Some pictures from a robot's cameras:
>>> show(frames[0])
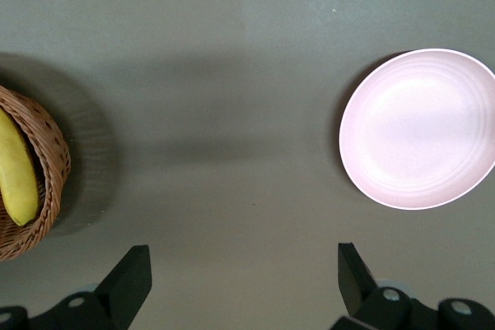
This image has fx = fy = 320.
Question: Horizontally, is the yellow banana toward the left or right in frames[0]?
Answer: left

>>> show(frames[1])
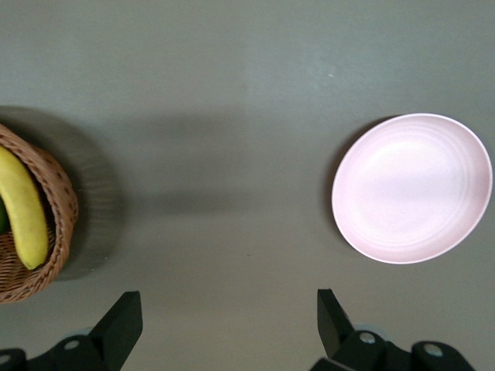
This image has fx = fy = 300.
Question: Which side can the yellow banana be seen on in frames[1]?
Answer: left

